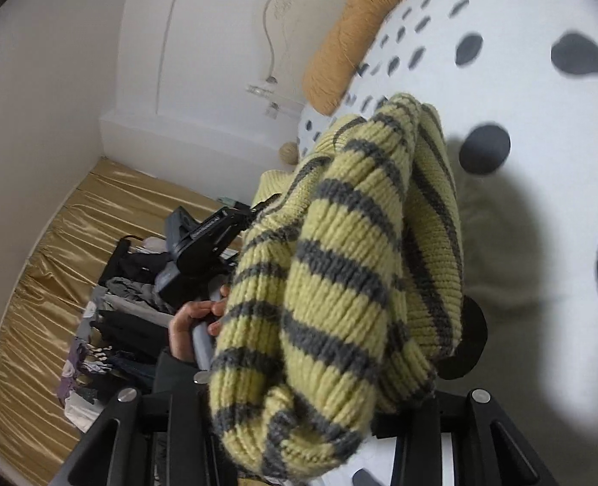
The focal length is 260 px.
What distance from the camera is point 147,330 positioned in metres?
1.17

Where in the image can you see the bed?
(542, 171)

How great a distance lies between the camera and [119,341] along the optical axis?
1110mm

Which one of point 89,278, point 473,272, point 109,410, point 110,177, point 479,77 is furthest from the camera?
point 110,177

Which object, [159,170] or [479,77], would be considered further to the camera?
[159,170]

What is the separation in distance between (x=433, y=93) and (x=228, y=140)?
201.7 centimetres

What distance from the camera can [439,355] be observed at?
0.07 metres

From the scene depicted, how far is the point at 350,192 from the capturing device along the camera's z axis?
0.06 metres

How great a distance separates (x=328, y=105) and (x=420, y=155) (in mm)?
1143

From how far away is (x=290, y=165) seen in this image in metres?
2.14

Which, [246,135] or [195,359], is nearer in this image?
[195,359]

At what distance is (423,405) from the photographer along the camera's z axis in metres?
0.06

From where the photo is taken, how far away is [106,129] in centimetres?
183.6

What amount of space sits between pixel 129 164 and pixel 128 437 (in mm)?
2741

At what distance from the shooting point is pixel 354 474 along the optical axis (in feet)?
0.53

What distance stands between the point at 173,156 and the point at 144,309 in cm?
142.7

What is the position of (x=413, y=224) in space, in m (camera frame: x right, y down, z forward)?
(0.038, -0.007, 0.083)

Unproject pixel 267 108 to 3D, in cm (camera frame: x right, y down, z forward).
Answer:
(-24.5, -103.5, 184.3)
